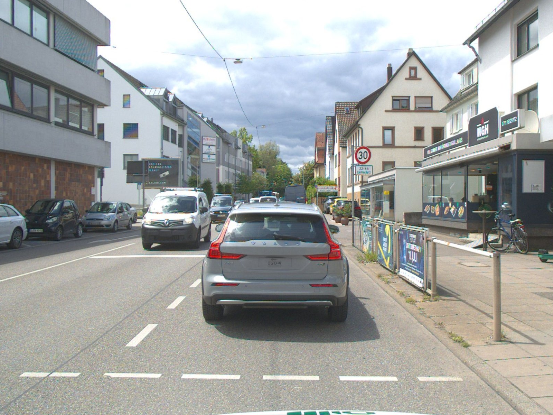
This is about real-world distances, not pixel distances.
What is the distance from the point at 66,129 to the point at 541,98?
23.6 m

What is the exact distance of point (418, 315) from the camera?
7503 mm

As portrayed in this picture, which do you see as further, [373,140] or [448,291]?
[373,140]

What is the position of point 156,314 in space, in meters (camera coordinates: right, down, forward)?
(-1.57, 1.34, 7.41)

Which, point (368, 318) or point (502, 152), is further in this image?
point (502, 152)

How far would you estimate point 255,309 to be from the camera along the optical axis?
6460 millimetres

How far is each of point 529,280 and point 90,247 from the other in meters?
14.3

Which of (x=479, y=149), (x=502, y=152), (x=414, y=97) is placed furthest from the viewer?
(x=414, y=97)

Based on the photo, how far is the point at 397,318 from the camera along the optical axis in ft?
24.3

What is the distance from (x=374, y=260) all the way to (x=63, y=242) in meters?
13.5

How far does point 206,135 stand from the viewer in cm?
7275

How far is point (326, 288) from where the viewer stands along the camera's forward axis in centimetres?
616

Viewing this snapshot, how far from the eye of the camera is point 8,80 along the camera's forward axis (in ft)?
84.8

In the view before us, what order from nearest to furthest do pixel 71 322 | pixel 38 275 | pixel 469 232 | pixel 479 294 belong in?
pixel 71 322
pixel 479 294
pixel 38 275
pixel 469 232

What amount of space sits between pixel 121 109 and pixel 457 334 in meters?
59.8

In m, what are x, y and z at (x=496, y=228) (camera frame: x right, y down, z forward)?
(6.30, 0.56, 15.71)

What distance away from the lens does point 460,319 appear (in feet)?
23.0

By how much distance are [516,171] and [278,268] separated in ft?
37.9

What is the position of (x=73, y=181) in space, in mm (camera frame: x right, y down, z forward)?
(-11259, -1375, 31593)

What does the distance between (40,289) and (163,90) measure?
56127 mm

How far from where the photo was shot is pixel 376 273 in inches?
455

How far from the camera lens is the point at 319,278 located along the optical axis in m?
6.23

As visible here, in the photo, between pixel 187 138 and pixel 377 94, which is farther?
pixel 187 138
